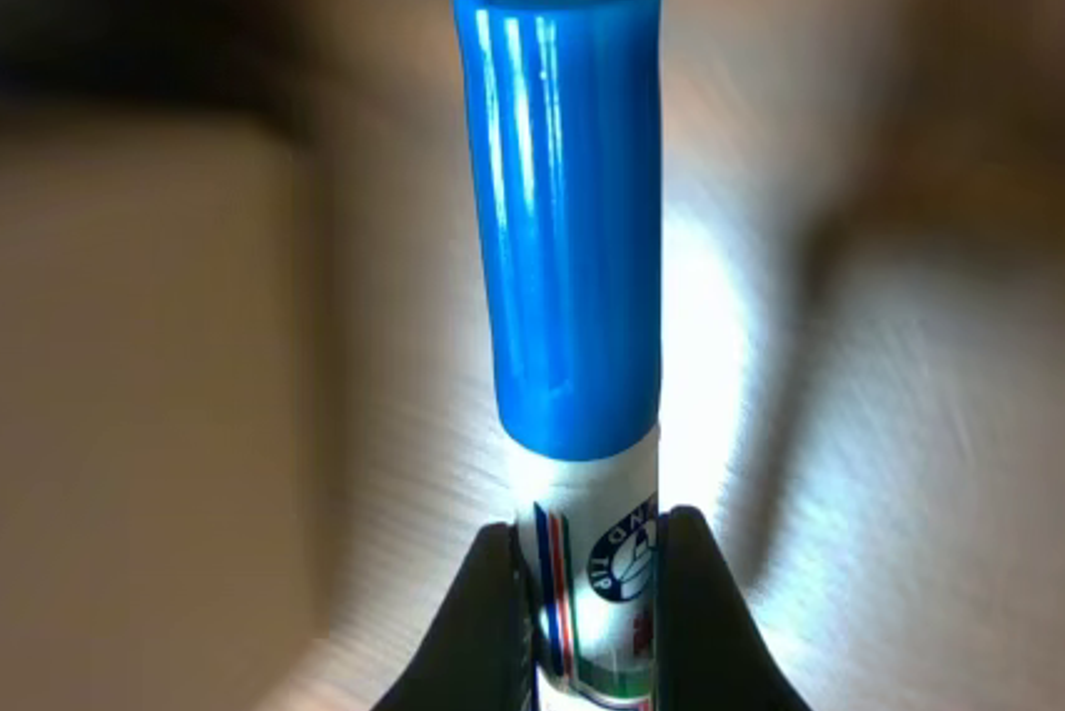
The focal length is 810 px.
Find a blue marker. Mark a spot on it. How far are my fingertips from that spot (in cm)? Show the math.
Where the fingertips would meet: at (599, 583), depth: about 9.5 cm
Blue marker: at (554, 18), depth: about 5.8 cm
Ahead = object depth - fingertip depth = 5.8 - 9.5 = -3.7 cm
Right of the fingertips: about -0.3 cm
Down from the fingertips: about -5.4 cm
Straight-line distance = sqrt(ahead^2 + right^2 + down^2) = sqrt((-3.7)^2 + (-0.3)^2 + (-5.4)^2) = 6.6 cm
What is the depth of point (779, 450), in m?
0.14
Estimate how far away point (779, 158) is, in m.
0.13
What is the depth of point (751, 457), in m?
0.15
